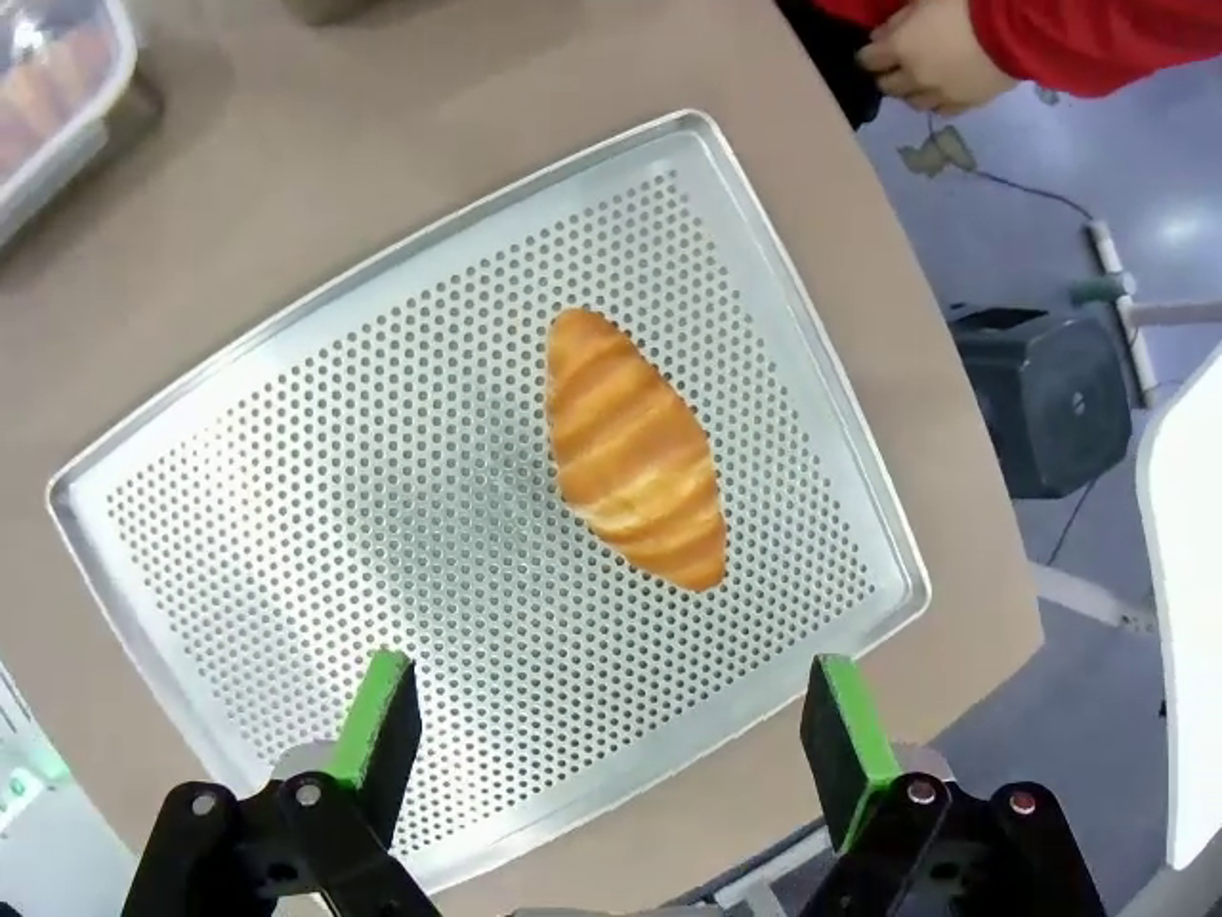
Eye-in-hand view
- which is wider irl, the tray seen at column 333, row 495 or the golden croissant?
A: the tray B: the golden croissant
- A
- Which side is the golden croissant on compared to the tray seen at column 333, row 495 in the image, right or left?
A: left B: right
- B
